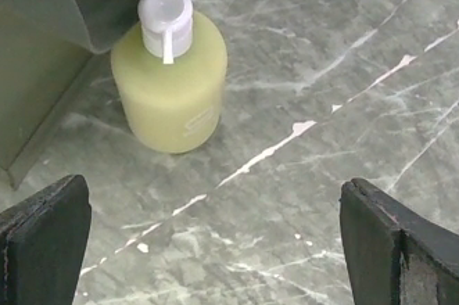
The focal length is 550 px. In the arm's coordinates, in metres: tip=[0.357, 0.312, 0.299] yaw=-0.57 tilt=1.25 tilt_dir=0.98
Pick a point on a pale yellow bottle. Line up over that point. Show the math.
Pale yellow bottle: at (158, 86)
Where the gripper would land: (205, 277)
Offset right in the image ~ -0.033 m
Offset up in the image ~ 0.104 m
Image right, in the arm's axes = (cos(yaw), sin(yaw)) = (cos(-0.57), sin(-0.57)) = (0.842, -0.540)
Image up, in the arm's axes = (-sin(yaw), cos(yaw)) = (0.540, 0.842)
Move = offset right * image right + offset up * image up = -0.033 * (0.842, -0.540) + 0.104 * (0.540, 0.842) = (0.028, 0.105) m
New position = tip + move = (0.357, 0.312) + (0.028, 0.105) = (0.385, 0.417) m
Distance to move = sqrt(0.028**2 + 0.105**2) = 0.109 m
Lined up before moving (within 0.02 m)? 0.109 >= 0.02, so no
